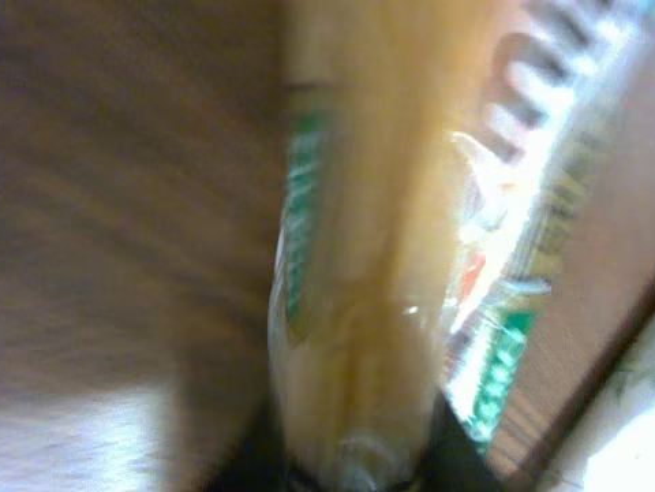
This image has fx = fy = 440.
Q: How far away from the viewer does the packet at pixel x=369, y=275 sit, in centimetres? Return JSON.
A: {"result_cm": 7.8}
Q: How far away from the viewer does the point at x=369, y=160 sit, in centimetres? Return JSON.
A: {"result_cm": 8.0}
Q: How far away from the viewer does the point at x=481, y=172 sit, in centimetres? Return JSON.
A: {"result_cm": 11.0}
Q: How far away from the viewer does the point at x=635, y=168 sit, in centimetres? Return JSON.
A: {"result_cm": 18.8}
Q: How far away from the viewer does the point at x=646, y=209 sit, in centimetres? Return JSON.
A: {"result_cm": 21.1}
